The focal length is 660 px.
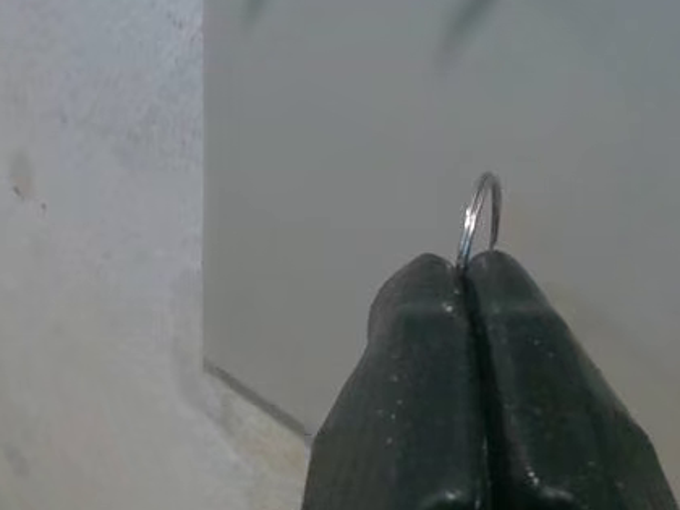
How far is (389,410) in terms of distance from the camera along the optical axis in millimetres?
63

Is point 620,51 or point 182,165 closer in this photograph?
point 620,51

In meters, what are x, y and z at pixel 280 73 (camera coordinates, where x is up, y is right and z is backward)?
(0.047, -0.015, -0.171)

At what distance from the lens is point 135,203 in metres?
0.25

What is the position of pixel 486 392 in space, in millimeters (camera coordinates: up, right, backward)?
(-14, 15, -67)

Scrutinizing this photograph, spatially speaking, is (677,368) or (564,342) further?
(677,368)

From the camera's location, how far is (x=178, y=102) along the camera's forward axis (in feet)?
0.69

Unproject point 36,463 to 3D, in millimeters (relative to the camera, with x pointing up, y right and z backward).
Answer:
(-120, -173, -398)

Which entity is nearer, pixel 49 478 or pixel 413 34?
pixel 413 34

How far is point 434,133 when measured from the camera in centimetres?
13.9

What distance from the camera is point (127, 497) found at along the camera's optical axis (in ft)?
1.03

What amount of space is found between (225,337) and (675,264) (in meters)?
0.15

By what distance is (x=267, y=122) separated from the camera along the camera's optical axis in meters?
0.18

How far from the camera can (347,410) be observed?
6.7cm

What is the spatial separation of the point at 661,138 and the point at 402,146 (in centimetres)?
5.7

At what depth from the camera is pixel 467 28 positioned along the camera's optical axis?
0.13 metres

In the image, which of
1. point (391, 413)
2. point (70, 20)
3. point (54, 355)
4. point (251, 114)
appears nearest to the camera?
point (391, 413)

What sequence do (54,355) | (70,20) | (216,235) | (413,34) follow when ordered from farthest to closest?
(54,355)
(70,20)
(216,235)
(413,34)

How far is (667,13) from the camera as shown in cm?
10.1

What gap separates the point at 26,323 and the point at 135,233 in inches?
5.56

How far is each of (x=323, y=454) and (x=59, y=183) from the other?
25.9 cm

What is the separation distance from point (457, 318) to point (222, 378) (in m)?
0.17

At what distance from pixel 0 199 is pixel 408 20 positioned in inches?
10.84
